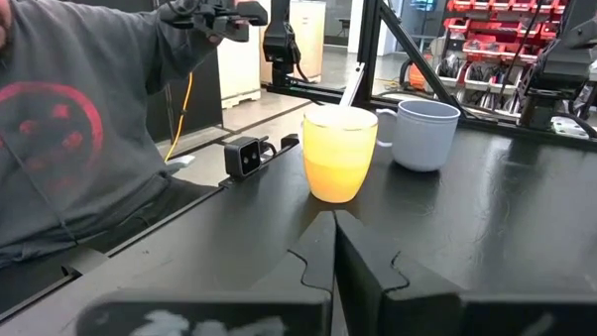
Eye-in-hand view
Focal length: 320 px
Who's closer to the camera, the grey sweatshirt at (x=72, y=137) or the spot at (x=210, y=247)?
the spot at (x=210, y=247)
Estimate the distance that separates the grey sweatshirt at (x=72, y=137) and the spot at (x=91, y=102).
Roughly 67 millimeters.
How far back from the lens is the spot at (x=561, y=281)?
Close to 291 millimeters.
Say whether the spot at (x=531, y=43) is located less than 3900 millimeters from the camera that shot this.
yes
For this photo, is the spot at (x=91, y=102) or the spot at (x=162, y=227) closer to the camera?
The spot at (x=162, y=227) is closer to the camera.
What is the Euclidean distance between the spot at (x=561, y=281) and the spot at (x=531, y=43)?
I'd say 1972 millimeters.
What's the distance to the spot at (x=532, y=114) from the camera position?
Around 609 millimeters.
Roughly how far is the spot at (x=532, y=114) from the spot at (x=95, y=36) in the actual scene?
Close to 813 millimeters.
